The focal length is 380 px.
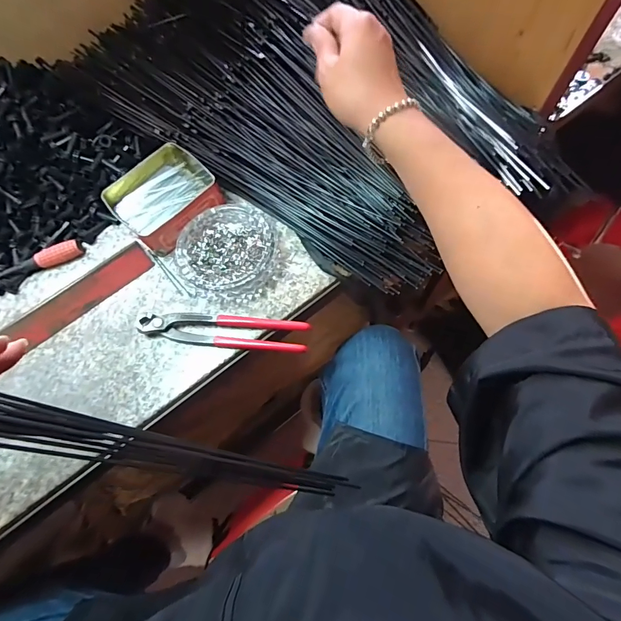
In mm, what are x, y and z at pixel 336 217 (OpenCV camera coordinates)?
(32, -115, 471)

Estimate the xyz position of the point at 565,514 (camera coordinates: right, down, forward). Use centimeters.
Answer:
(12.9, 10.3, 19.3)

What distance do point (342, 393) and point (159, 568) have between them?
55.0cm

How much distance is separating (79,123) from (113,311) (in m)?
0.31

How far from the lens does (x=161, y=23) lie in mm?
577

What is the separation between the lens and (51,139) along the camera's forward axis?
537 mm

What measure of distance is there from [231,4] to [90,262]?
0.42 m

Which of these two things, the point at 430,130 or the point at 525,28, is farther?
the point at 525,28

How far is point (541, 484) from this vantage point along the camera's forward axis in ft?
0.68

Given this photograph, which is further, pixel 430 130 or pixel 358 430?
pixel 358 430

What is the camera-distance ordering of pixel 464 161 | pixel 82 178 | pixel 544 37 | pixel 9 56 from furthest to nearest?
pixel 9 56, pixel 82 178, pixel 544 37, pixel 464 161

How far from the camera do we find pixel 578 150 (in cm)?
134.0

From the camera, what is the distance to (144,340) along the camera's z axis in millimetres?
458

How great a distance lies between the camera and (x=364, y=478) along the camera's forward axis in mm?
475

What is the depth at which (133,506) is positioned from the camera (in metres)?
1.00

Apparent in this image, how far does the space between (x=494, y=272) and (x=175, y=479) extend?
1.02 meters

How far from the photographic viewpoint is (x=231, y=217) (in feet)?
1.64

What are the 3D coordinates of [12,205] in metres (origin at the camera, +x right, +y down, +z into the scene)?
(-0.412, -0.144, 0.527)

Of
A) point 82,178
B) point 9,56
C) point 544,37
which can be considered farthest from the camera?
point 9,56

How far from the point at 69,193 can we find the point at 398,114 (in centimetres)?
46.6

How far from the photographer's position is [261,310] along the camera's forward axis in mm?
464

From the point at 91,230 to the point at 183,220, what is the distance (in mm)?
139

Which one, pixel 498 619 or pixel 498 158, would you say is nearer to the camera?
pixel 498 619
